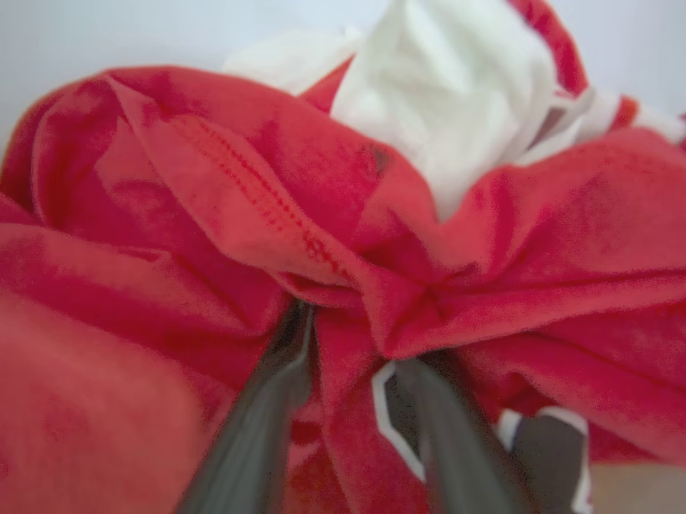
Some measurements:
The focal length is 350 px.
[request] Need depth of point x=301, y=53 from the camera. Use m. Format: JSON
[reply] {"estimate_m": 0.116}
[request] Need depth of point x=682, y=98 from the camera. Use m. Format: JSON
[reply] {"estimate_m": 0.110}
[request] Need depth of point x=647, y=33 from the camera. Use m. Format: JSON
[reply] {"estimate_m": 0.108}
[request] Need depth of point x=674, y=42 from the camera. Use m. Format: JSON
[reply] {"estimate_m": 0.108}
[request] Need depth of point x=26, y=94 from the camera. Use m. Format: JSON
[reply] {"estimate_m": 0.117}
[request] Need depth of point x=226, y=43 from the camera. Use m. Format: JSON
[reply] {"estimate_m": 0.119}
